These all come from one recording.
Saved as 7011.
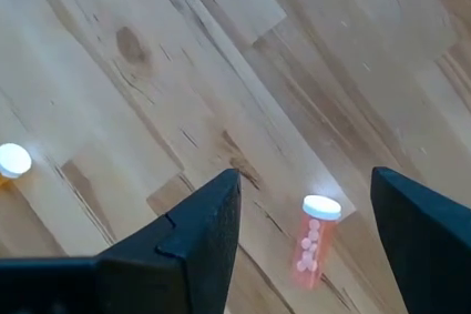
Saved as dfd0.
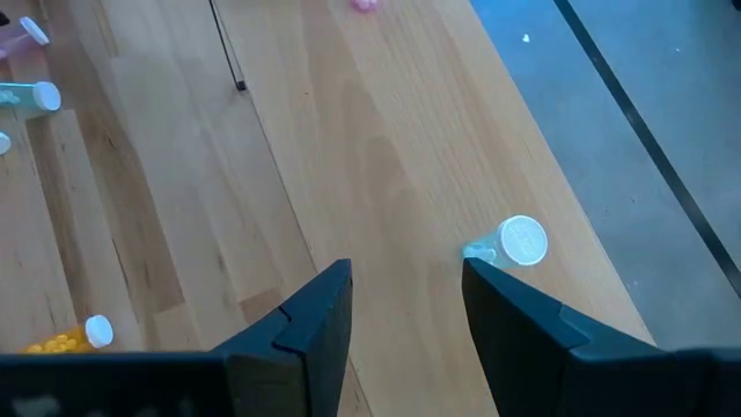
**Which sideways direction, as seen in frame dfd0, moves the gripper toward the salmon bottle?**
left

